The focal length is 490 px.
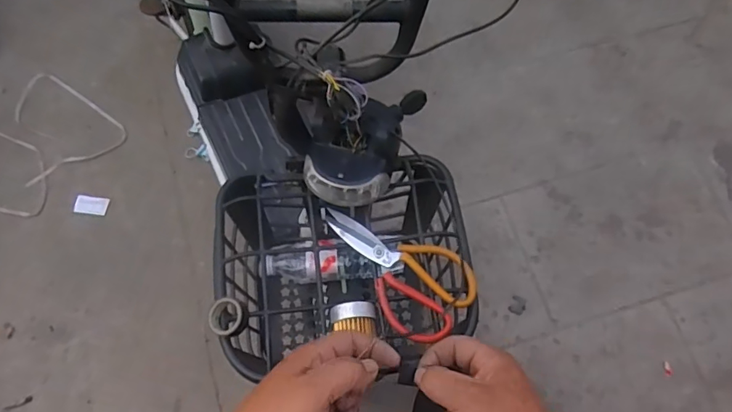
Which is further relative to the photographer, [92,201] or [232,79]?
[92,201]

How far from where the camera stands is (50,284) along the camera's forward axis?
53.55 inches

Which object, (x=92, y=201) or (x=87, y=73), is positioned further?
(x=87, y=73)

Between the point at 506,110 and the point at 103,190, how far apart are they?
1238 mm

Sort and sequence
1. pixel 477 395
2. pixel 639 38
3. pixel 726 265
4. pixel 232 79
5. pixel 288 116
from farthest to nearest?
pixel 639 38, pixel 726 265, pixel 232 79, pixel 288 116, pixel 477 395

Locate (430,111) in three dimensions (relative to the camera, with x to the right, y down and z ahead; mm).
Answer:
(199, -291, 1503)

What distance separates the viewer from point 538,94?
1.482 m

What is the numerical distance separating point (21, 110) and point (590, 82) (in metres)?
1.818

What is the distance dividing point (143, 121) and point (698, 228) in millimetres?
1671

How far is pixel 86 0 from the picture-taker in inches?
62.69

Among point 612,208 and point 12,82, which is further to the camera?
point 12,82

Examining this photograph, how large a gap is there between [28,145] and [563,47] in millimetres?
1715

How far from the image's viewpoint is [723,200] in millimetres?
1423

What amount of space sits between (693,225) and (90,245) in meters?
1.715

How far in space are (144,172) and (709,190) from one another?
1.695 m

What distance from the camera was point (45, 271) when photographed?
1.377 m

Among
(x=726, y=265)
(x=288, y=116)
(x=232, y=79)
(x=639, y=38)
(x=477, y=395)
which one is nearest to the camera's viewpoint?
(x=477, y=395)

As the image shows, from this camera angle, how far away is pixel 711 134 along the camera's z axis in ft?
5.065

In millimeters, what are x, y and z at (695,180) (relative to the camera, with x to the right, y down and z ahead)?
(1032, -80, 1517)

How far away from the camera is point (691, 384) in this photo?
4.126 feet

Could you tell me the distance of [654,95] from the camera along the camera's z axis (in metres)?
1.675

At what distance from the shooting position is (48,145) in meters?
1.493

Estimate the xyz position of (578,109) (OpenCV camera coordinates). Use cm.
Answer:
(68.2, -31.0, 156.1)
